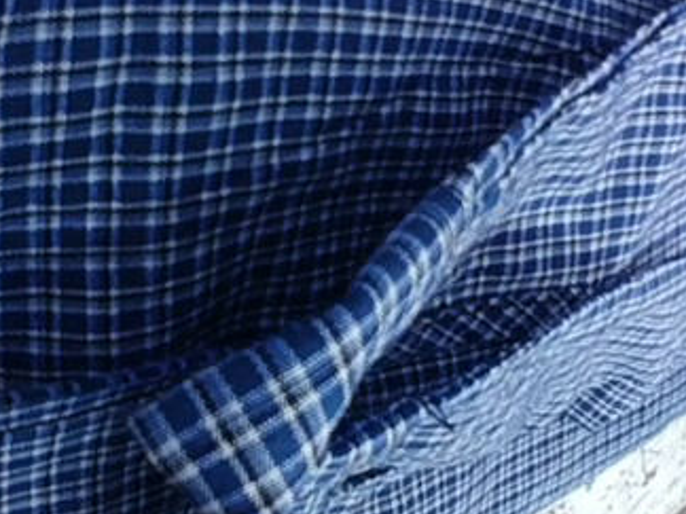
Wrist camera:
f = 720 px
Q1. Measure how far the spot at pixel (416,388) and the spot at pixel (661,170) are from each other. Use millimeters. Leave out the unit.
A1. 97

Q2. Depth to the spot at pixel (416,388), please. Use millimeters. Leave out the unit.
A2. 154

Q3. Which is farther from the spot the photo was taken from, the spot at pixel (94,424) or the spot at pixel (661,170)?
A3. spot at pixel (661,170)

